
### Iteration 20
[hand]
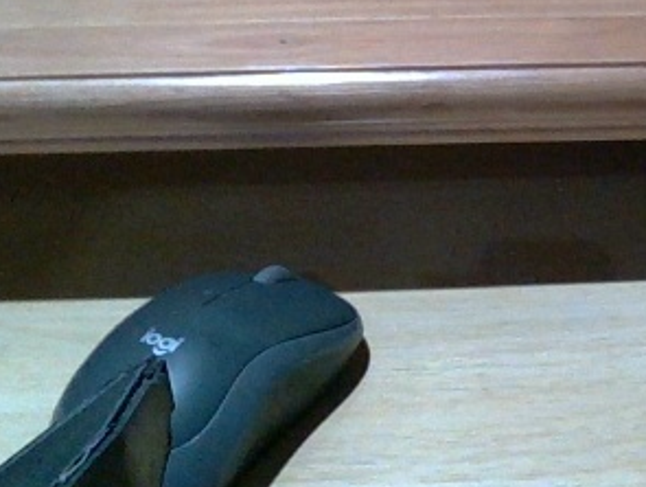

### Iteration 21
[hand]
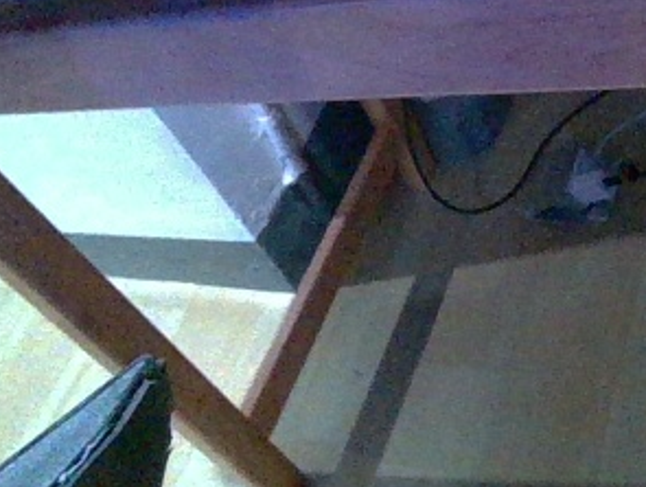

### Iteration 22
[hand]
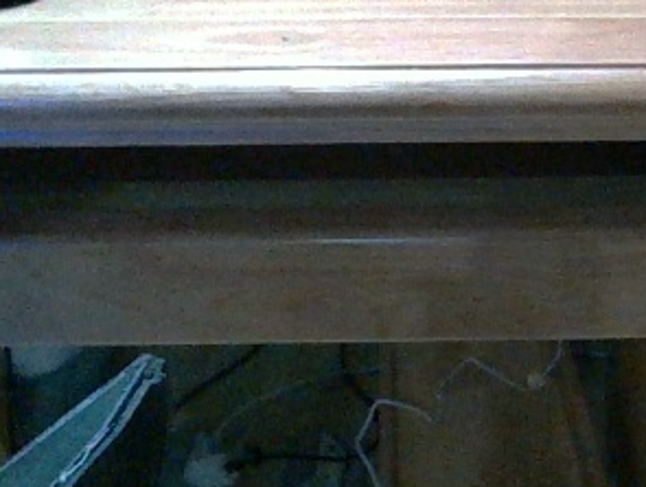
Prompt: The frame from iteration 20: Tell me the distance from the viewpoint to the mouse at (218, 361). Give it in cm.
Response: 22.7 cm

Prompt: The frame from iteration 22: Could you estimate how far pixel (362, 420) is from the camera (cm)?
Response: 141.5 cm

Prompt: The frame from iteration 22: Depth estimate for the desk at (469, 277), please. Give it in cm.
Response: 30.6 cm

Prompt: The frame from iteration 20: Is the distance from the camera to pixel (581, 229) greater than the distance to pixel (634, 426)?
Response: yes

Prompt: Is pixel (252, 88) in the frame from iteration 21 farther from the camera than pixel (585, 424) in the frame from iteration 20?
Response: yes

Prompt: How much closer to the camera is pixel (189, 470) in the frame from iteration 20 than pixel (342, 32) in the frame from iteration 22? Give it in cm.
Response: 7.7 cm

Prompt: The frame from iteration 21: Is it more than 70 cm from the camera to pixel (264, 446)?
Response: yes

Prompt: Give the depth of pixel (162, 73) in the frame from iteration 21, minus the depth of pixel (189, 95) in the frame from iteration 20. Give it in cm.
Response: 10.1 cm

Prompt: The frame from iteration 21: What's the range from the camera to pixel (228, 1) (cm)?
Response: 32.7 cm

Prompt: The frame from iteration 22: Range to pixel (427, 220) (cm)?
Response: 30.4 cm

